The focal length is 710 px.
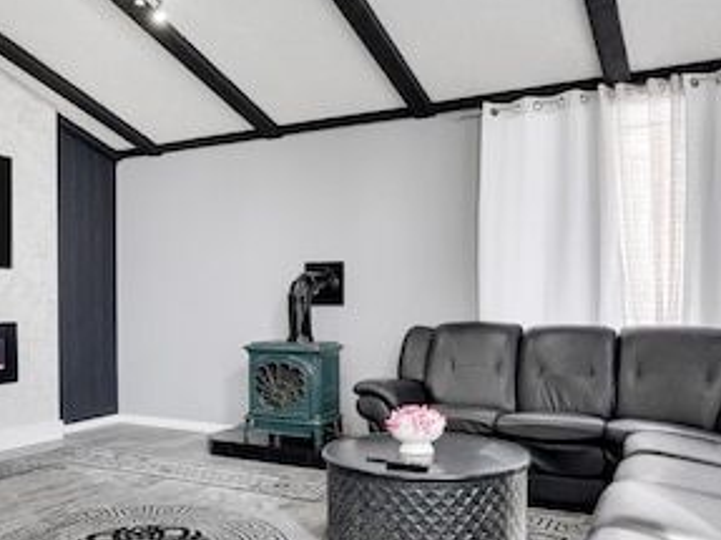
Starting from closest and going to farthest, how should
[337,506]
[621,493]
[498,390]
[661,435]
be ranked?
1. [621,493]
2. [337,506]
3. [661,435]
4. [498,390]

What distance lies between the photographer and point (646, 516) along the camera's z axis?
84.0 inches

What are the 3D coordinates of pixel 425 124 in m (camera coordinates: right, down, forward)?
(0.44, -1.03, 5.28)

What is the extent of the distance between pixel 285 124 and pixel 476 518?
364 cm

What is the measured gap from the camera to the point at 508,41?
4433 mm

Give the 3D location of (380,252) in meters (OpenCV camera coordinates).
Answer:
(0.12, -0.12, 5.38)

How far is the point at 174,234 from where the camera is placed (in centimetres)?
608

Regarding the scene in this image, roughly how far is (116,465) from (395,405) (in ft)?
6.07

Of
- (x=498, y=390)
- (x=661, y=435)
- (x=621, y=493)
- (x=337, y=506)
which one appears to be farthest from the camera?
(x=498, y=390)

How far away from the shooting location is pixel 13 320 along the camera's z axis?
5062mm

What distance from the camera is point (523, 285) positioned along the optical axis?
484cm

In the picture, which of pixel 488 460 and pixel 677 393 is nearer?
pixel 488 460

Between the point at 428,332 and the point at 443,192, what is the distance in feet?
3.40

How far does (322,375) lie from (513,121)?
213cm

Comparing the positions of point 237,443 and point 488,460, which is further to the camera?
point 237,443

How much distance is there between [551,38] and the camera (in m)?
4.39

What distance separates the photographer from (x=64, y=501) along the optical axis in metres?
3.59

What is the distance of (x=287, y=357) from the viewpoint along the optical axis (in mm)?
5019

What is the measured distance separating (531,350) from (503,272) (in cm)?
59

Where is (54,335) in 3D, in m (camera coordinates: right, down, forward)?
(-2.45, 0.52, 5.41)

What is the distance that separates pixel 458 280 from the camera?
16.9ft

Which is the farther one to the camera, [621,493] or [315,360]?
[315,360]

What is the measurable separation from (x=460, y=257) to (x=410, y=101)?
1.13 m
